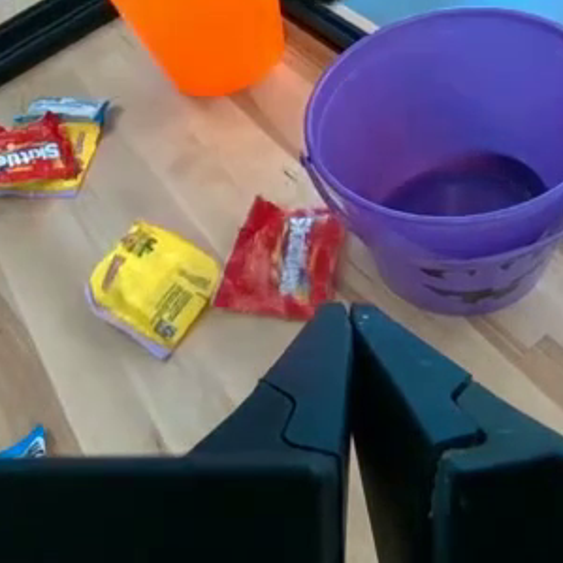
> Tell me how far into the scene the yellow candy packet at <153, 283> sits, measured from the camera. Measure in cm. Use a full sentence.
Relative to the camera, the yellow candy packet at <153, 283> sits at a depth of 39.4 centimetres.
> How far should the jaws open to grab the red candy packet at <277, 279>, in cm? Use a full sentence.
The red candy packet at <277, 279> measures 6.8 centimetres across.
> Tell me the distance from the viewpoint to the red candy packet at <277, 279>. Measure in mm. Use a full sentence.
The red candy packet at <277, 279> appears at a camera distance of 386 millimetres.
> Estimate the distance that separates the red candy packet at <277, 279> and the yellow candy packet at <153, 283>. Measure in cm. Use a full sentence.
The estimated distance from the yellow candy packet at <153, 283> to the red candy packet at <277, 279> is 8.1 centimetres.
